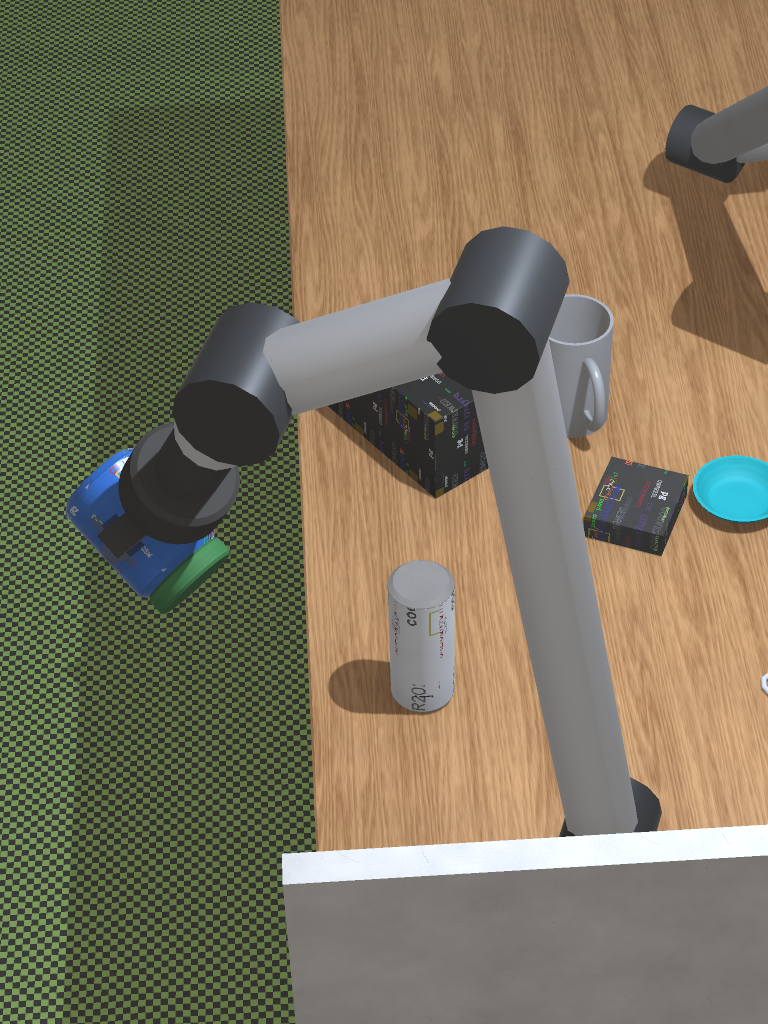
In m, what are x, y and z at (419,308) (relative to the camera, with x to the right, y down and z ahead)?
(0.020, -0.117, 1.293)

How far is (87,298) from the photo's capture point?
3.402 m

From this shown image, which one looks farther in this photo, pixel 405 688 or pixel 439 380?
pixel 439 380

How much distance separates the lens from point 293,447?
10.367ft

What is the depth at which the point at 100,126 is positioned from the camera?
146.30 inches

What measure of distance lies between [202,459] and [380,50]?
128.4 centimetres

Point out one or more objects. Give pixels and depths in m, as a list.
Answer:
- bowl [734,488]: 2.041 m
- mug [582,362]: 2.034 m

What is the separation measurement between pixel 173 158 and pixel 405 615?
2007 millimetres

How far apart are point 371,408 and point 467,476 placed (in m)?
0.108

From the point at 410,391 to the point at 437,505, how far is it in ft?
0.359

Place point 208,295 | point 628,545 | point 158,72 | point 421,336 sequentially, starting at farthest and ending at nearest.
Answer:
point 158,72, point 208,295, point 628,545, point 421,336

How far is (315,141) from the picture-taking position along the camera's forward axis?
243.9cm

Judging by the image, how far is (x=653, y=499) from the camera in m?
2.000

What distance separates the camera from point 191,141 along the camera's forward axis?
3680 millimetres

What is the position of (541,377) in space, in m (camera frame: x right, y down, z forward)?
(0.092, -0.078, 1.318)

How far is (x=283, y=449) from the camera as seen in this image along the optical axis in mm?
3158

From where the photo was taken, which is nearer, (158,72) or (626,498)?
(626,498)

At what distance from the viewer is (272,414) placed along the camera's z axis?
129.7 cm
